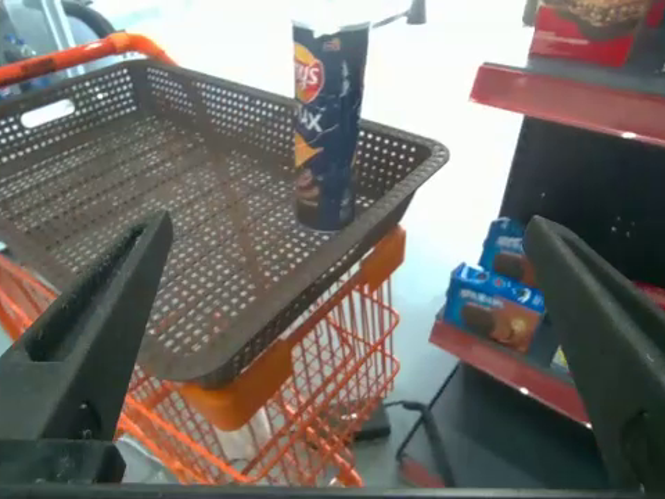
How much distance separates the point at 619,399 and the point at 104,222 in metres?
0.52

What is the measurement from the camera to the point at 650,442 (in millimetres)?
78

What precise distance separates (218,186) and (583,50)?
432 mm

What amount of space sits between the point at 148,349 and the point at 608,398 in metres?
0.26

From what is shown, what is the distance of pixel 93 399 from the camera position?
3.12 inches

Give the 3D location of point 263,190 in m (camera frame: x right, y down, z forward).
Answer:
(-0.083, -0.071, 0.543)

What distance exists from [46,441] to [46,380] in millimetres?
12

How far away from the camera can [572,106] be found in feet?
1.53

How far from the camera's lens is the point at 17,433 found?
0.203 feet

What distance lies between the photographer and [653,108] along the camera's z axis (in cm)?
43.3

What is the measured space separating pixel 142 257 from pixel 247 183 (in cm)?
45.6

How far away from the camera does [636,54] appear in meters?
0.47

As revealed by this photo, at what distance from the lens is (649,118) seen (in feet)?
1.43

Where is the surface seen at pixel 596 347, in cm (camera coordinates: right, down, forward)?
(5.5, 2.0, 9.6)

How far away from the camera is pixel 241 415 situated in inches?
13.04

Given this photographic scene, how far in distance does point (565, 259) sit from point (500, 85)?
1.452ft

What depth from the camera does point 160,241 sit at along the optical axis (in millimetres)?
120

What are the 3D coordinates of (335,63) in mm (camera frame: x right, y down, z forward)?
(2, -148, 362)
